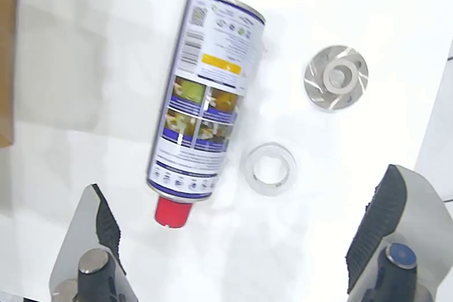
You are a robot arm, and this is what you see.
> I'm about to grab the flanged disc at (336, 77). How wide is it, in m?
0.060m
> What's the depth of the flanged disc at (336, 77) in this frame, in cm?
27.0cm
